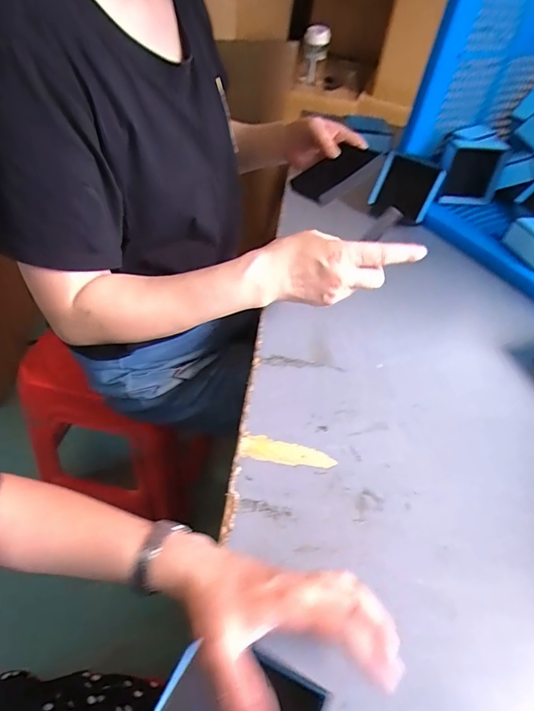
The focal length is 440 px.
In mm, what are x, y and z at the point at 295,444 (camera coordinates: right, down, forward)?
(31, 97, 460)

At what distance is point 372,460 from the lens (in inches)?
18.09

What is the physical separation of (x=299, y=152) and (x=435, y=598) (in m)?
0.58

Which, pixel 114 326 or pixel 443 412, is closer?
pixel 114 326

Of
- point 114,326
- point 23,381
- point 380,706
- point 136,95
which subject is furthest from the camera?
point 23,381

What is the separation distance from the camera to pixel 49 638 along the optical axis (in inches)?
21.19

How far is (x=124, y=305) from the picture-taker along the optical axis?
418 millimetres

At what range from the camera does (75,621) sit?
556mm

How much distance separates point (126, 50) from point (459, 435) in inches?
20.22

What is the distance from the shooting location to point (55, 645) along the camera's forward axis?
53.8 cm

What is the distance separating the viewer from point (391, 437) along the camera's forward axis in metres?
0.48

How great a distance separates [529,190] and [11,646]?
1100mm

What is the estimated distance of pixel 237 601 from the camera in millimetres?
278

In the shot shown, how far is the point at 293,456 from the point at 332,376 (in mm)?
130

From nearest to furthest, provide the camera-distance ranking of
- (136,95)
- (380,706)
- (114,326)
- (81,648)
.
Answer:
(380,706) < (114,326) < (136,95) < (81,648)

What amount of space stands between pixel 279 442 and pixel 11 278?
920mm

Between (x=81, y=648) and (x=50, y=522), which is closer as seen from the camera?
(x=50, y=522)

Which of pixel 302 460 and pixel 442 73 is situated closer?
pixel 302 460

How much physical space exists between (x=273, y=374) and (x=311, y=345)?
67 mm

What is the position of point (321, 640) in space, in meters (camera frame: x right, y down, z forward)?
(0.036, 0.190, 0.274)

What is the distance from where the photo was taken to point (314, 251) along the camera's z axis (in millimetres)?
416

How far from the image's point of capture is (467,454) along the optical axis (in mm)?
487

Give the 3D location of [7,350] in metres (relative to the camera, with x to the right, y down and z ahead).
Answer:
(-0.694, -0.010, 1.165)
